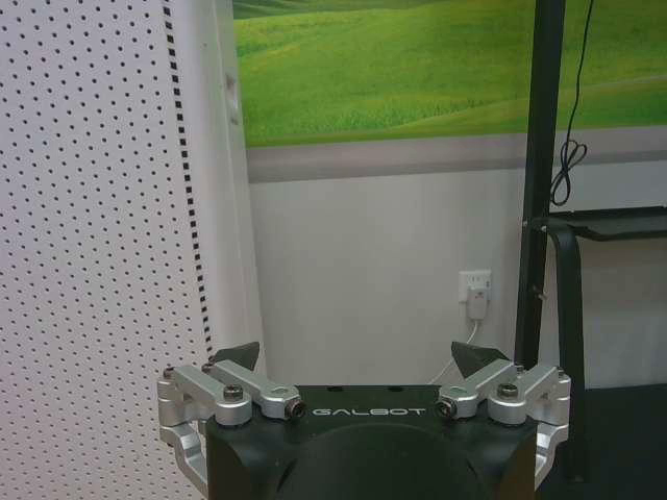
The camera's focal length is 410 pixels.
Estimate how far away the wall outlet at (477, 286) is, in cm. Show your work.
Real size ~ 8.0 cm
Opposite edges: (459, 286), (490, 286)
Size in pixels = 490 - 459 = 31 px
Depth = focal length * real size / size in pixels = 410 * 8.0 / 31 = 105.8 cm
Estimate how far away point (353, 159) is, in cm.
98.8
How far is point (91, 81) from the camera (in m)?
0.45
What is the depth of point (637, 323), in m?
1.11
